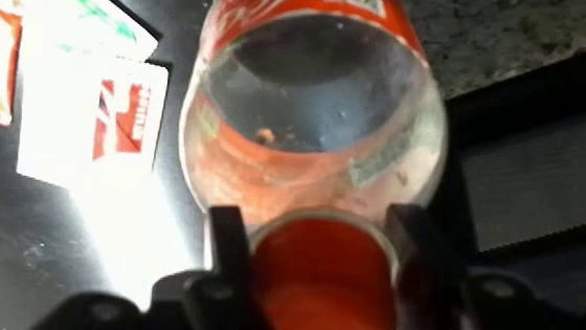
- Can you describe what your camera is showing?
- A clear bottle with a red label and a red cap is between dark gripper fingers, with some white and red packets on a dark, shiny surface to the left.
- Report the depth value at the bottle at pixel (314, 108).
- 0.184 m
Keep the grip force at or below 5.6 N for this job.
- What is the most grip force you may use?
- 5.6 N
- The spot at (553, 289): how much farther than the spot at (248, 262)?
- 0.447 m
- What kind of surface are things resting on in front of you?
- A dark, shiny surface
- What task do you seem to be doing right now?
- I seem to be gripping a clear plastic bottle by its red cap end.
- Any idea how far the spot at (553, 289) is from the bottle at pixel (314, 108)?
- 0.455 m
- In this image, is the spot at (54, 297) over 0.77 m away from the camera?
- no
